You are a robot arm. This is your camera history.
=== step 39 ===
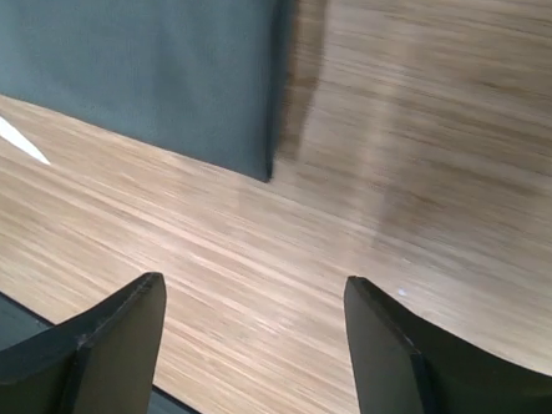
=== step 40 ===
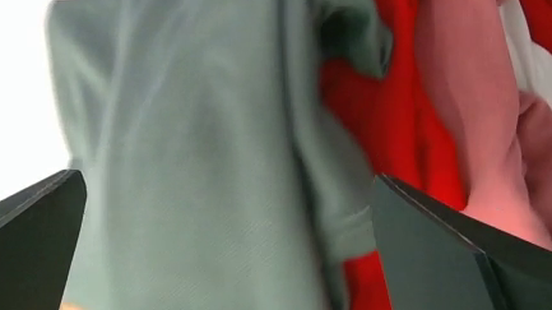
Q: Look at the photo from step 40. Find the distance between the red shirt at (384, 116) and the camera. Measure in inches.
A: about 7.6 in
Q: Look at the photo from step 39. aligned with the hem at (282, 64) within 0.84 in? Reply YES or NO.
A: NO
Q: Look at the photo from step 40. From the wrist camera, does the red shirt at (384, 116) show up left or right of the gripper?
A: right
